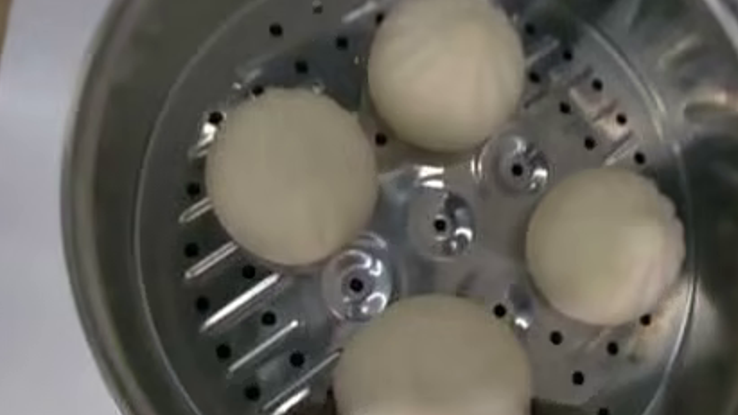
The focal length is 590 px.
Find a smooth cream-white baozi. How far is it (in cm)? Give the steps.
Position in the image: (448, 61)
Opposite edges: (369, 70), (523, 70)
Apparent size = 523 - 369 = 154 px
True size ≈ 7.0 cm
Distance = focal length × true size / apparent size = 590 × 7.0 / 154 = 26.8 cm
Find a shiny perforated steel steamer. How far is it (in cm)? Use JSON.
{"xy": [248, 15], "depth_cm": 28.4}
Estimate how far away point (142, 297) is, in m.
0.242
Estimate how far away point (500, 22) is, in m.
0.262
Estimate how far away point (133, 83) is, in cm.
22.7
